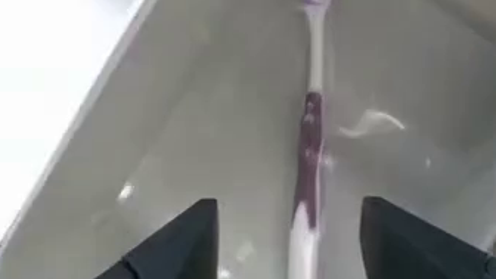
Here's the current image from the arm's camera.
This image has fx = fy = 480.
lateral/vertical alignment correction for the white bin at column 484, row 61 right by 9.1 cm / up by 1.4 cm
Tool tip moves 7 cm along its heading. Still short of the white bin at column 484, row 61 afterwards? yes
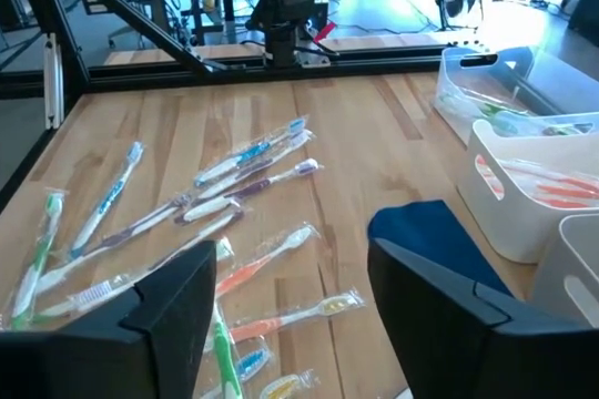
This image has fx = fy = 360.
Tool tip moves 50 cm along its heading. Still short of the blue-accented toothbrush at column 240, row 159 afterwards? no
